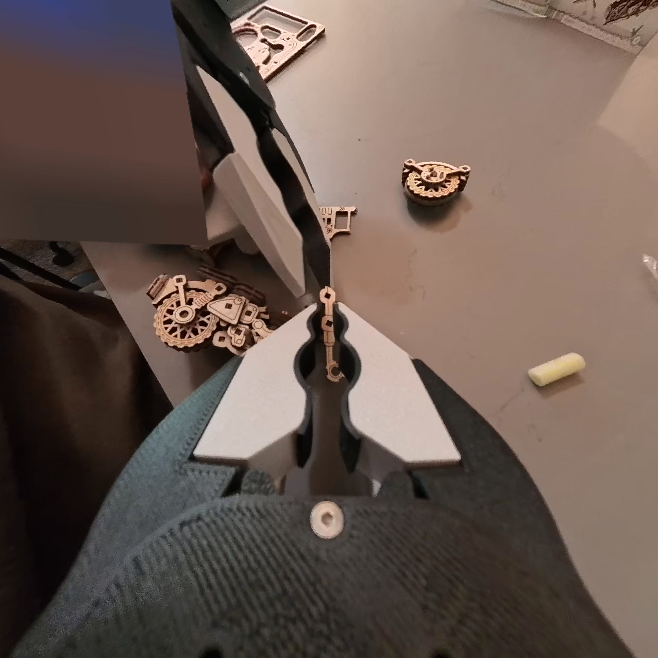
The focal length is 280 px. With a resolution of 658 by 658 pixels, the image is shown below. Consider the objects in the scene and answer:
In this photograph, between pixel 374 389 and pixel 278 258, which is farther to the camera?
pixel 278 258

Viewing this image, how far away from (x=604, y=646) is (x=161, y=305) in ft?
0.594

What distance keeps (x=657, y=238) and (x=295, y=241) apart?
229 mm

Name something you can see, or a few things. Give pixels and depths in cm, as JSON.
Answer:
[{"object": "spoked wheel", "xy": [206, 318], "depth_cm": 14.9}, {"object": "grey table", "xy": [463, 107], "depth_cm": 22.9}, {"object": "punched-out wooden parts sheet", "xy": [281, 35], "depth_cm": 28.0}, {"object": "pale yellow wax stick", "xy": [556, 367], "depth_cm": 14.6}, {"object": "round wooden wheel subassembly", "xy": [435, 180], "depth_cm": 18.2}]

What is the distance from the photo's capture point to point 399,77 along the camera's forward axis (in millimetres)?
249

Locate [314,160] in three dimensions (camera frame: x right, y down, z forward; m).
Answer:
(-0.012, -0.137, 0.225)

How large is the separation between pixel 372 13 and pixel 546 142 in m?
0.235

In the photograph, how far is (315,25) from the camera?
28.0cm

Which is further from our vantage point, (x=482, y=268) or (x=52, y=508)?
(x=482, y=268)

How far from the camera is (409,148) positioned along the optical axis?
22.0cm

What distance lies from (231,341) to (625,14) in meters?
0.404

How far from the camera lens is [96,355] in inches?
7.02

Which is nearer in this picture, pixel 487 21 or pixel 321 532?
pixel 321 532

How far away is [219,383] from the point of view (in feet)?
0.275

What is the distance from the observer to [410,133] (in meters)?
0.225

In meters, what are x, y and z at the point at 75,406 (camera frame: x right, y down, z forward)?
(-0.143, 0.044, 0.156)

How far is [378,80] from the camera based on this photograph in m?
0.250

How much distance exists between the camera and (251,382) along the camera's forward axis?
0.084 meters
